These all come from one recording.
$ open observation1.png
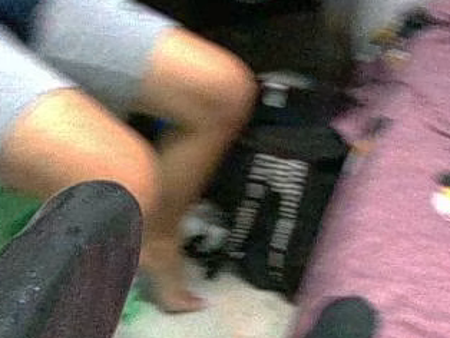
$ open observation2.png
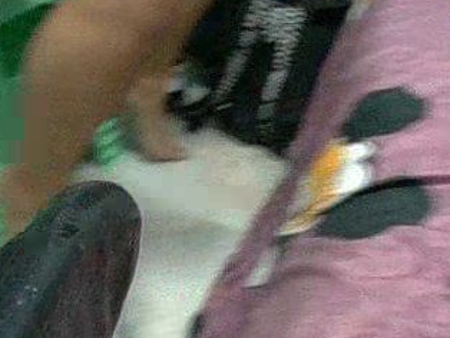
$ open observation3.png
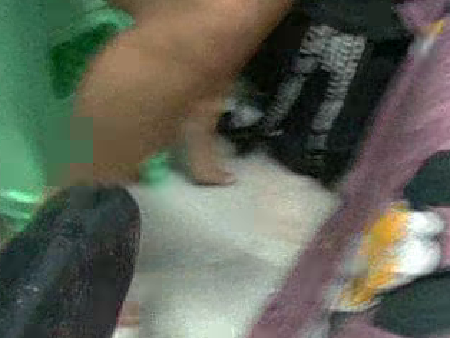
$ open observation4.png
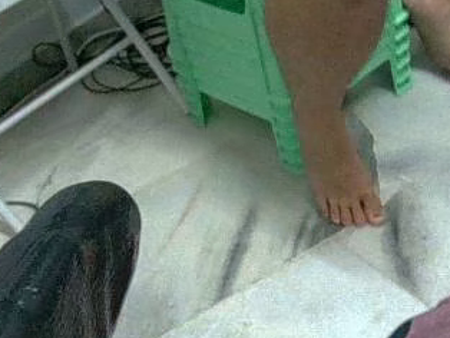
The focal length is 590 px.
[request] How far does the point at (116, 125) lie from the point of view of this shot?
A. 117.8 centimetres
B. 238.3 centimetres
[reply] A.
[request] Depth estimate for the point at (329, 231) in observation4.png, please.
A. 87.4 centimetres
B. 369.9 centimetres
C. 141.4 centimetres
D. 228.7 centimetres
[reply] A.
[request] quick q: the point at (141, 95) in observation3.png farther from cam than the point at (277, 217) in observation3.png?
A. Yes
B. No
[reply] B.
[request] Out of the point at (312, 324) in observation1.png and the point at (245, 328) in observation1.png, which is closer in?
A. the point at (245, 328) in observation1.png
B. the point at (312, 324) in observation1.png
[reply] B.
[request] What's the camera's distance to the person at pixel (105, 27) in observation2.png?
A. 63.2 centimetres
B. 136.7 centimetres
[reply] A.
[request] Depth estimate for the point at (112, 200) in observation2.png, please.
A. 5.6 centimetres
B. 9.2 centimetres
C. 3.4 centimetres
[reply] B.
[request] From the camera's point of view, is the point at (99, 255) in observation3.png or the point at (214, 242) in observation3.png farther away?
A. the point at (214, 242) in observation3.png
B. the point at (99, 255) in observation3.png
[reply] A.
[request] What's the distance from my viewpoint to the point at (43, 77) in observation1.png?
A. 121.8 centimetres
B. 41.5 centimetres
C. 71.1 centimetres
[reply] C.
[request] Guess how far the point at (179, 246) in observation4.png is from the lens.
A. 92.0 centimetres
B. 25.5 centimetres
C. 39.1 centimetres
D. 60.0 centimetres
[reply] A.
